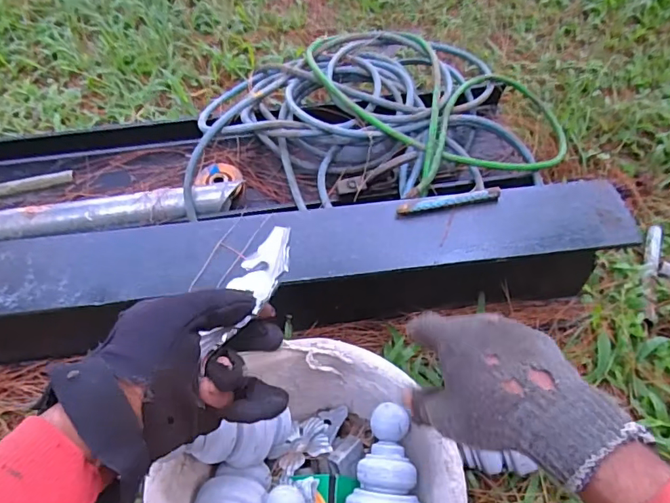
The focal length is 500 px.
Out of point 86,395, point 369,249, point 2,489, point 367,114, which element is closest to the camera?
point 2,489

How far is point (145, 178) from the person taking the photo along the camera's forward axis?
816 mm

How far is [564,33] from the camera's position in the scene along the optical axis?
114.7 cm

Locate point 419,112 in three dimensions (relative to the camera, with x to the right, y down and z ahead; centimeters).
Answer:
(12.9, -21.2, 76.7)

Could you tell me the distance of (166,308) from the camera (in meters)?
0.32

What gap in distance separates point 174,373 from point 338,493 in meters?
0.27

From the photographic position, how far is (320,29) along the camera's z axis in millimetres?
1183

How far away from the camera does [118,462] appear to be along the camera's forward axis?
28.9 cm

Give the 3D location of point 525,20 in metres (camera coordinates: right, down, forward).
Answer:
(0.450, -0.544, 1.184)

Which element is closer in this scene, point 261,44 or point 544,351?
point 544,351

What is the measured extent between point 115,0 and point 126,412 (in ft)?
3.82

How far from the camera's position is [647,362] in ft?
2.22

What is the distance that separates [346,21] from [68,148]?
0.69 metres

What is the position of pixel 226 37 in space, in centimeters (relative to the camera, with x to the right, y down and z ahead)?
(-24.6, -48.2, 113.3)

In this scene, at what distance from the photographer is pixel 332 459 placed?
0.55 m

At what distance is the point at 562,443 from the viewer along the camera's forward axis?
290mm

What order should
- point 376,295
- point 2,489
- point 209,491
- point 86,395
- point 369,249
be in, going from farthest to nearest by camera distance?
point 376,295 → point 369,249 → point 209,491 → point 86,395 → point 2,489

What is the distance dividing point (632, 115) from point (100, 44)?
111.2 cm

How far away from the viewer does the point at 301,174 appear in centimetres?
83.7

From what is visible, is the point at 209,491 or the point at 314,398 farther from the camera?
the point at 314,398

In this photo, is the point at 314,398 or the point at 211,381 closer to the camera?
the point at 211,381

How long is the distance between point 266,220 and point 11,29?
3.126 feet

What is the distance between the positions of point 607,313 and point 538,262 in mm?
148
